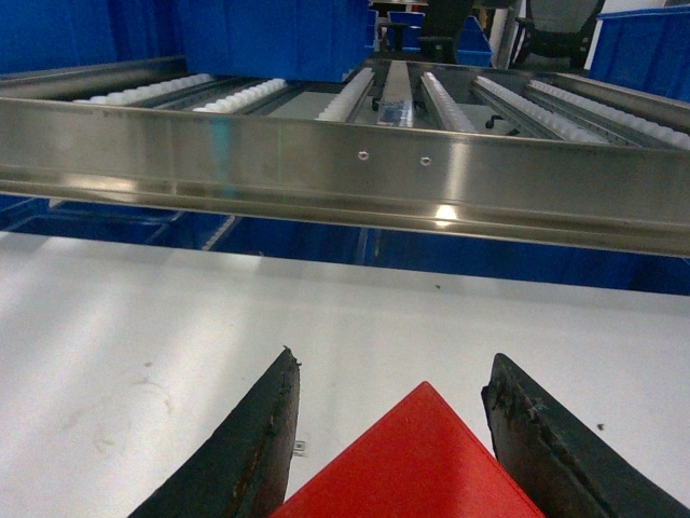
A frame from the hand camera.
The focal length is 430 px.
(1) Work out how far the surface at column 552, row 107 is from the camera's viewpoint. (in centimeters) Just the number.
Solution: 98.5
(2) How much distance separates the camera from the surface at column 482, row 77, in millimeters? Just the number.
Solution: 1209
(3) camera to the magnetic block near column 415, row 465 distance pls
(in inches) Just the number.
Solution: 2.7
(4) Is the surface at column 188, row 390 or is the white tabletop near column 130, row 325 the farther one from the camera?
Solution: white tabletop near column 130, row 325
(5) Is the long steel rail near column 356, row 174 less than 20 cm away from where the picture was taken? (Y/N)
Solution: N.
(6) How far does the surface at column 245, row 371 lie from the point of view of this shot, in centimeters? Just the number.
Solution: 38.5
